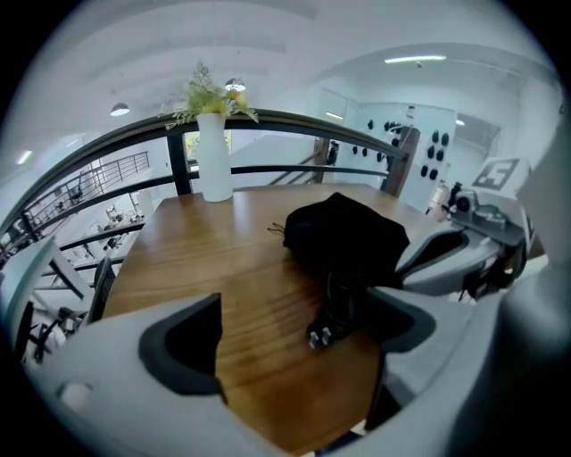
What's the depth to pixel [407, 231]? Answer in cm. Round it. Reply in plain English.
Depth: 35 centimeters.

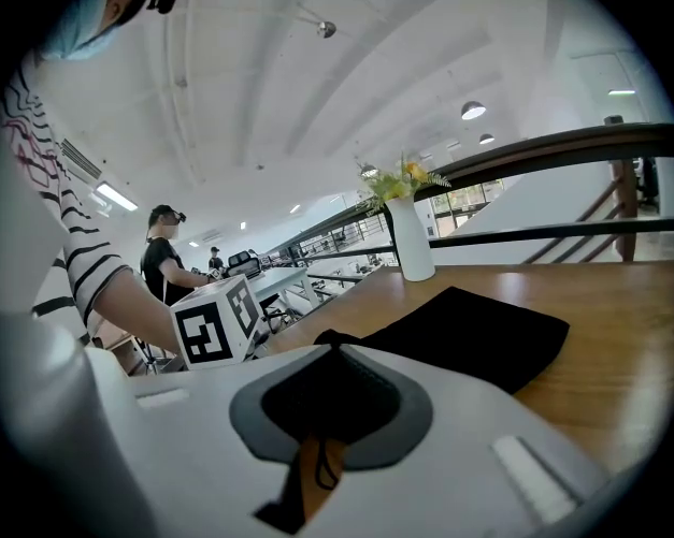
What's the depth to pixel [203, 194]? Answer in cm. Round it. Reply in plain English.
Depth: 327 centimeters.

